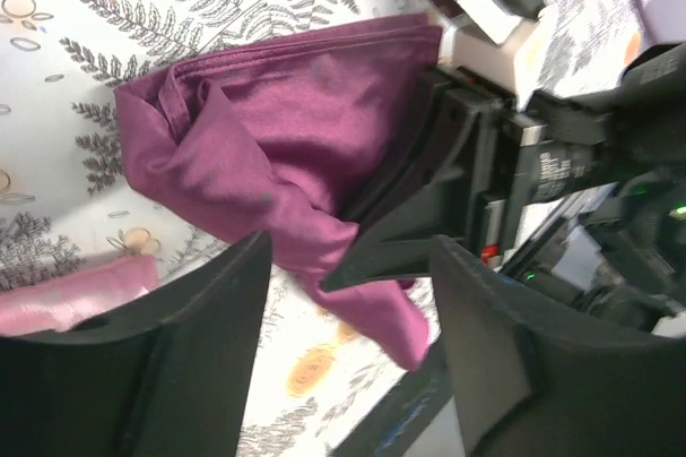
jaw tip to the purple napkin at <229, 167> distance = 5 cm
